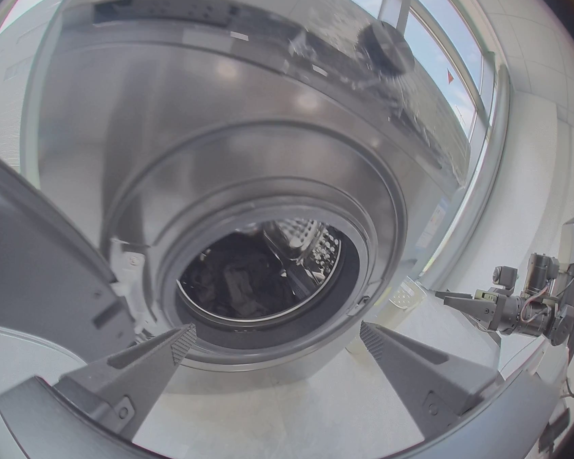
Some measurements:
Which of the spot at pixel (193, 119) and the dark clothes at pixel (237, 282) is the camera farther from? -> dark clothes at pixel (237, 282)
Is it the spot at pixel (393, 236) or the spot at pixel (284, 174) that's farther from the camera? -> spot at pixel (393, 236)
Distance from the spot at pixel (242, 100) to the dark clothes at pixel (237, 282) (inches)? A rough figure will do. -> 15
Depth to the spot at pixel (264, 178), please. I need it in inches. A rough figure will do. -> 6
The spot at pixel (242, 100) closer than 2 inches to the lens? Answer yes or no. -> No.
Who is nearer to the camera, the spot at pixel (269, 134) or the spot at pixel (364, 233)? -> spot at pixel (269, 134)
